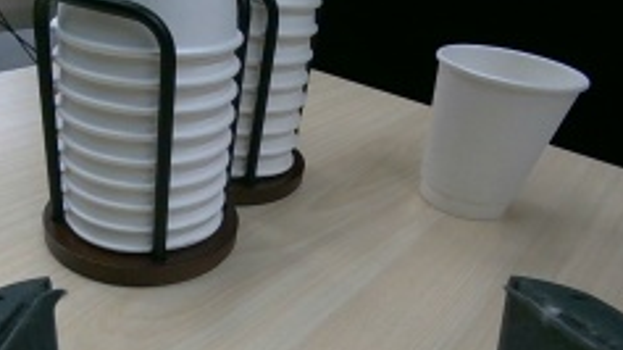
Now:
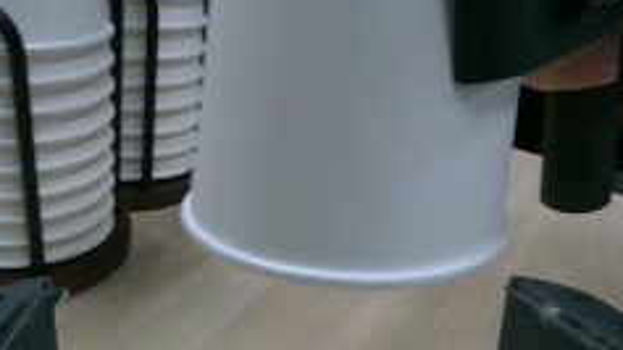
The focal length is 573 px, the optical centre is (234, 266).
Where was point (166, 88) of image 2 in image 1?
[277, 91]
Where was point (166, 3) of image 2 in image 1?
[286, 12]
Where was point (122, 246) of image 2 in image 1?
[230, 237]
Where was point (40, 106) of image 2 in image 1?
[180, 106]
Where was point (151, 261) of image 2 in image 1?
[257, 252]
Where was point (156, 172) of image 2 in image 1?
[260, 170]
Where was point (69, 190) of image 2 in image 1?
[194, 183]
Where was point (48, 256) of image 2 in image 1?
[169, 243]
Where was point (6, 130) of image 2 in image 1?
[146, 126]
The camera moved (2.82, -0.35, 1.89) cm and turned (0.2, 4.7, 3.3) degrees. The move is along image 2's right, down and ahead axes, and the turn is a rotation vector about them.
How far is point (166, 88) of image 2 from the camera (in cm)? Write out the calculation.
Same point in image 1: (277, 91)
Lens distortion: small
Without the rotation = (277, 91) rotated by (-0.2, -4.7, -3.3) degrees = (220, 93)
Disparity in x = 220 - 166 = 54 px
Pixels from centre = 220 - 234 = -14 px
Depth = (focal length × move right - pixels from centre × move ahead) / disparity = (573 × 2.82 - (-14) × 1.89) / 54 = (1615.86 - (-26.46)) / 54 = 1642.32 / 54 = 30.4 cm
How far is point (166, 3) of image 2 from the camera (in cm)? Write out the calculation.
Same point in image 1: (286, 12)
Lens distortion: small
Without the rotation = (286, 12) rotated by (-0.2, -4.7, -3.3) degrees = (224, 14)
Disparity in x = 224 - 166 = 58 px
Pixels from centre = 224 - 234 = -10 px
Depth = (focal length × move right - pixels from centre × move ahead) / disparity = (573 × 2.82 - (-10) × 1.89) / 58 = (1615.86 - (-18.9)) / 58 = 1634.76 / 58 = 28.2 cm
